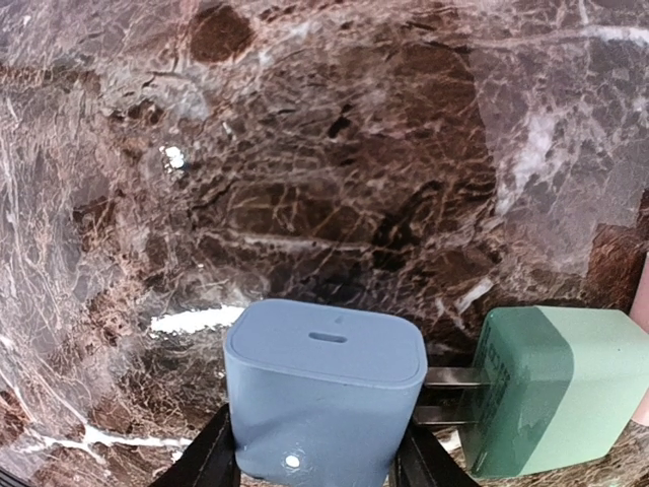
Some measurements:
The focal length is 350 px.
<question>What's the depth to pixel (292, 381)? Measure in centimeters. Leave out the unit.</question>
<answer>6.5</answer>
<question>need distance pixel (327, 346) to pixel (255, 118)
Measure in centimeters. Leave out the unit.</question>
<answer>5.2</answer>
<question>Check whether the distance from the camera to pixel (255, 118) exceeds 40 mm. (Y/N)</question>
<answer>Y.</answer>
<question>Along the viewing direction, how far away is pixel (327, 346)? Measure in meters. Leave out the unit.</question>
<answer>0.071</answer>
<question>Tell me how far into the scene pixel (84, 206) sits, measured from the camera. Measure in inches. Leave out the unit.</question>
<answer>3.5</answer>
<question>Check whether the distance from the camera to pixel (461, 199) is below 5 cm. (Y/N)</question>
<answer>N.</answer>
